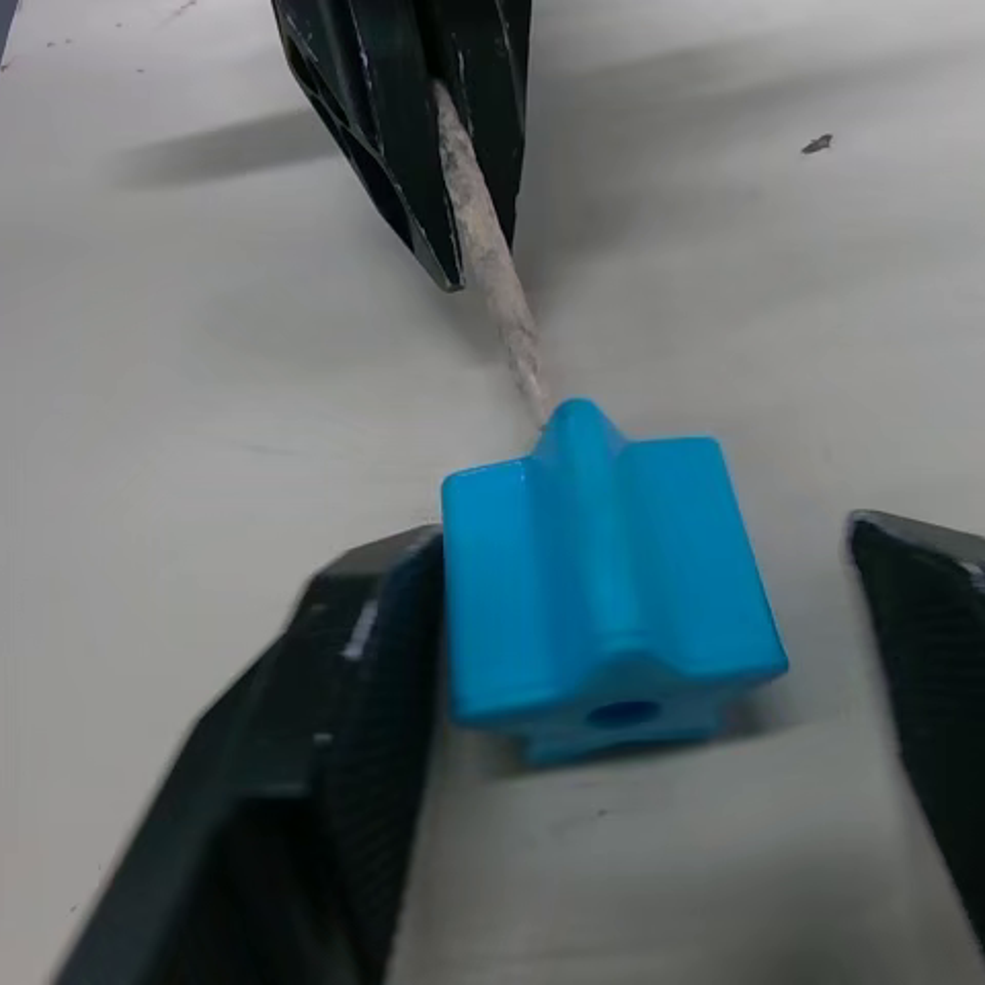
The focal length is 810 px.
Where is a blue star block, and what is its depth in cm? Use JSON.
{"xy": [608, 614], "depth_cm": 7.1}
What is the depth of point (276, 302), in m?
0.131
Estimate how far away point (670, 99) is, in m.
0.152
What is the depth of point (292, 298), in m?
0.131
